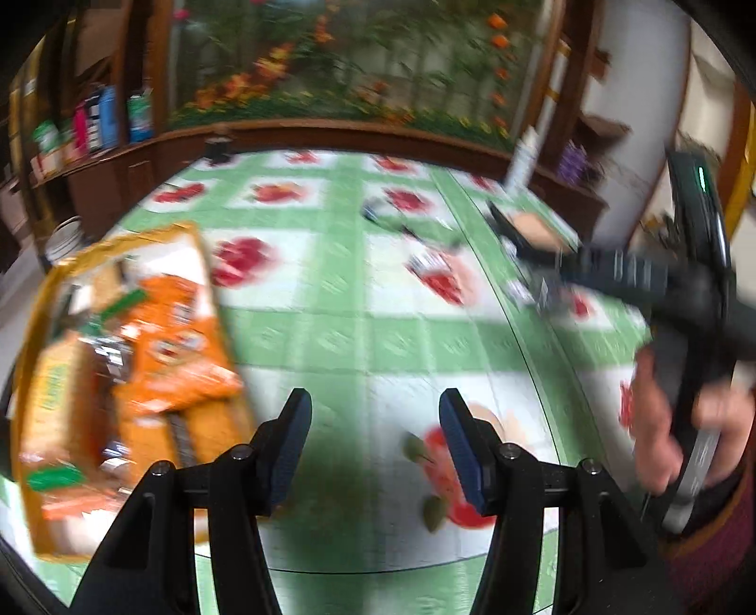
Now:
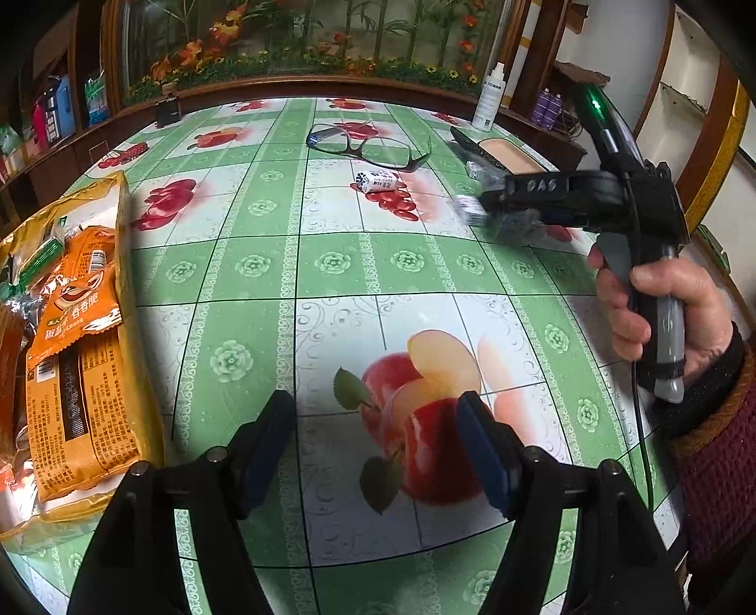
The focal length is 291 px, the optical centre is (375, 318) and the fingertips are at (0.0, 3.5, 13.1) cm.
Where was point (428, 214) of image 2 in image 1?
[471, 299]
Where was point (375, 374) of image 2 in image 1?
[432, 437]
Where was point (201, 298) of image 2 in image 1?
[293, 366]
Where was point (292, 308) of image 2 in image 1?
[367, 380]
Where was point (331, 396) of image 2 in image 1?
[399, 451]
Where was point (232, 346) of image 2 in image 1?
[324, 409]
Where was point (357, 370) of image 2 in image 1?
[418, 433]
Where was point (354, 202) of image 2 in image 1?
[411, 285]
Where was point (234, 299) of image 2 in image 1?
[322, 370]
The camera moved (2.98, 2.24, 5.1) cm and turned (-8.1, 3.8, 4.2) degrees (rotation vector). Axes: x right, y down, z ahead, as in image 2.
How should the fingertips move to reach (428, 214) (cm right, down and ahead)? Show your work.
Same point in image 1: (471, 299)
Lens distortion: too large to triangulate
Depth by eye ≈ 23.6 cm
Right of the camera ≈ 4.5 cm
Down from the camera ≈ -8.9 cm
From the fingertips = (right, down, depth) − fingertips = (4.5, -8.9, 23.6) − (0.0, 3.5, 13.1) = (4.5, -12.4, 10.5) cm
Would closing now pinch that exact spot? no
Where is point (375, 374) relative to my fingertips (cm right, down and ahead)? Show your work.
Same point in image 1: (432, 437)
Lens distortion: too large to triangulate
Depth by eye ≈ 14.1 cm
Right of the camera = (x − centre x) × depth ÷ focal length = (375 − 375) × 14.1 ÷ 291 = 0.0 cm
Down from the camera = (y − centre y) × depth ÷ focal length = (374 − 318) × 14.1 ÷ 291 = 2.7 cm
From the fingertips = (right, down, depth) − fingertips = (0.0, 2.7, 14.1) − (0.0, 3.5, 13.1) = (0.0, -0.8, 1.0) cm
Would closing now pinch that exact spot? maybe
